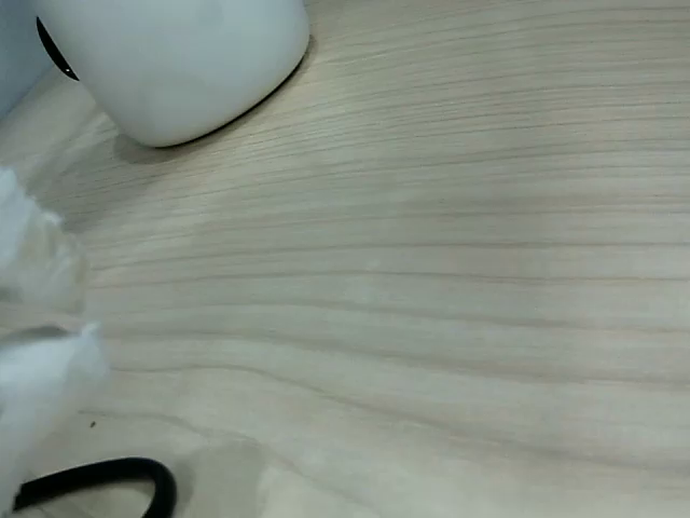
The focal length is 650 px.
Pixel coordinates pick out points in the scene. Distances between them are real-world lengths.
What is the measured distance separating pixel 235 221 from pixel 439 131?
0.023m

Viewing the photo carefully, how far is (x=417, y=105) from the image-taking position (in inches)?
2.75

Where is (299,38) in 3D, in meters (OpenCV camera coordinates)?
(-0.011, -0.034, 0.087)

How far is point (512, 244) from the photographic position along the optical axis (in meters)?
0.050

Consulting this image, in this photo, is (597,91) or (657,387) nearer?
(657,387)

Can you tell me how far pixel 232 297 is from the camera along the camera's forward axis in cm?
5.8

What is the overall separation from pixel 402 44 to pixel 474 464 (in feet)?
0.202

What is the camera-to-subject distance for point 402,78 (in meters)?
0.076

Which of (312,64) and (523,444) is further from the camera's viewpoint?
(312,64)

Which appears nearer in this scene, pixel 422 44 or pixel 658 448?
pixel 658 448

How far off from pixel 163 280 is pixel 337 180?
0.021 m

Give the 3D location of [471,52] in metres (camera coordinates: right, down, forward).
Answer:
(0.012, -0.027, 0.074)

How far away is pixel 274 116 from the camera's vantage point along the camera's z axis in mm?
81

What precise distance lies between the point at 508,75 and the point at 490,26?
0.048 ft

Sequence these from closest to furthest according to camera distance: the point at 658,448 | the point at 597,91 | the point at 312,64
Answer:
the point at 658,448 < the point at 597,91 < the point at 312,64

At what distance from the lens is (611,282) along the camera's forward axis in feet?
0.144

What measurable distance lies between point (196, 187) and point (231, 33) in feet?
0.067

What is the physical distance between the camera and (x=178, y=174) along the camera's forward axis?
8.0cm

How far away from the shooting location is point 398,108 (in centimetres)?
7.1

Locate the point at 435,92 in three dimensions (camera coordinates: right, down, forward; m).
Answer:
(0.007, -0.021, 0.070)

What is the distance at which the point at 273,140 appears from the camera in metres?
0.076

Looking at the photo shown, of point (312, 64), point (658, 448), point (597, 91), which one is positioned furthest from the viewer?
point (312, 64)

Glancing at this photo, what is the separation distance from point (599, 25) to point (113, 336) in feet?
0.220
